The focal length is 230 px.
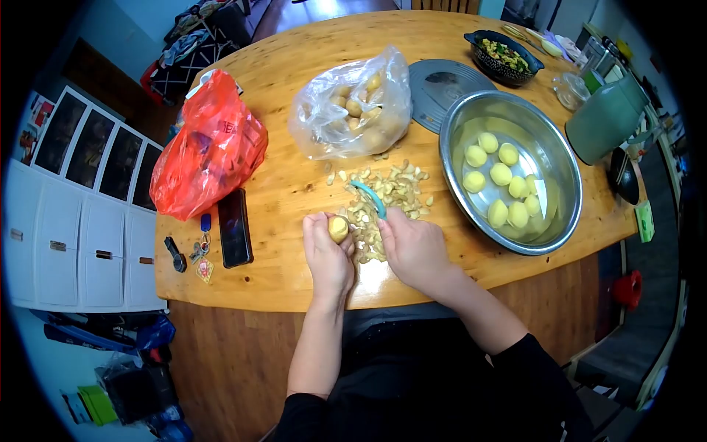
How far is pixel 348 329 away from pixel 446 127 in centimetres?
49.1

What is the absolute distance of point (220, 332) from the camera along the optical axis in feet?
3.951

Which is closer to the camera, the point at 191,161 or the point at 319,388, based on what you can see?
the point at 319,388

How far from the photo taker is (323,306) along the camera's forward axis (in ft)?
1.055

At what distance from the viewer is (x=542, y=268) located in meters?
0.339

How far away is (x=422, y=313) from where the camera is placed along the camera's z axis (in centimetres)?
47.8

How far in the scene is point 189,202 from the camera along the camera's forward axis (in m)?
0.387

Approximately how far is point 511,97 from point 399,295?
431 mm

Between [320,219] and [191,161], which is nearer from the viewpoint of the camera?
[320,219]

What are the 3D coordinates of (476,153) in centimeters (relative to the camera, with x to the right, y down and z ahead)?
(23.0, -13.9, 35.5)

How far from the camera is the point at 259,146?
18.26 inches

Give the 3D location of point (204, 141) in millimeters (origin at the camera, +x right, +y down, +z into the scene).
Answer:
(-307, -182, 378)

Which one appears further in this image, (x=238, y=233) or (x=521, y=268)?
(x=238, y=233)

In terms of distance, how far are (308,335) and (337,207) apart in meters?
0.238

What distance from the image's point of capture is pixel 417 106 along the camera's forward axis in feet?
1.420

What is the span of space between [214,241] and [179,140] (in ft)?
0.829

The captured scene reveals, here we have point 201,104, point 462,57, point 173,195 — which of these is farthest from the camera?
point 462,57

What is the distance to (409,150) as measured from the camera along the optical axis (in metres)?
0.425

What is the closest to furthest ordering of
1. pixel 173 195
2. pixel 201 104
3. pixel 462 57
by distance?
pixel 201 104, pixel 173 195, pixel 462 57

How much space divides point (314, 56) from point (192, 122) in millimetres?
412

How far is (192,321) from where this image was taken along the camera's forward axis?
1.225 m

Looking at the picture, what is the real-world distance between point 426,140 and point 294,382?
0.534 metres

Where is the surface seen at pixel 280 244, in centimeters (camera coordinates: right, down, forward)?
(-14.0, 3.2, 43.5)
